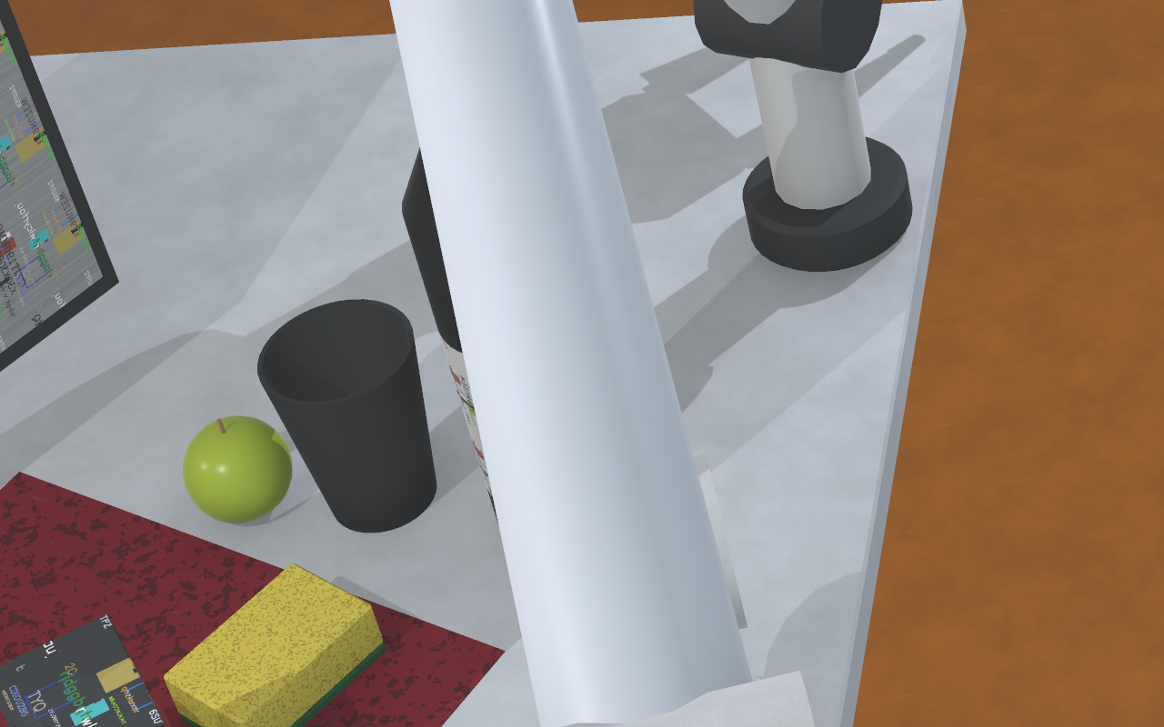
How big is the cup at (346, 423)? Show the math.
Actual span ≈ 13.3 cm
Opposite edges: (327, 303), (363, 531)
Apparent span = √((363 - 327)² + (531 - 303)²) = 231 px
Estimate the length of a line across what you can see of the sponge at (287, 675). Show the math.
Actual span ≈ 7.3 cm
Opposite edges: (234, 613), (318, 711)
Apparent span = √((318 - 234)² + (711 - 613)²) = 129 px
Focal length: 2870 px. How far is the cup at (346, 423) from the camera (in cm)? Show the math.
Distance = focal length · actual span / apparent span = 2870 · 13.3 / 231 = 165.2 cm
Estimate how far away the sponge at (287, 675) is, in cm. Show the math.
Distance = focal length · actual span / apparent span = 2870 · 7.3 / 129 = 162.4 cm
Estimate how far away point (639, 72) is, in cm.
196.7
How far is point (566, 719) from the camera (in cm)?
86.4
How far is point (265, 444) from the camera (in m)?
1.666
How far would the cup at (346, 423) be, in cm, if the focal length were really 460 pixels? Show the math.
Distance = focal length · actual span / apparent span = 460 · 13.3 / 231 = 26.5 cm
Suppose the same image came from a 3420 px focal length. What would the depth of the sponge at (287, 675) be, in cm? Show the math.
Distance = focal length · actual span / apparent span = 3420 · 7.3 / 129 = 193.5 cm
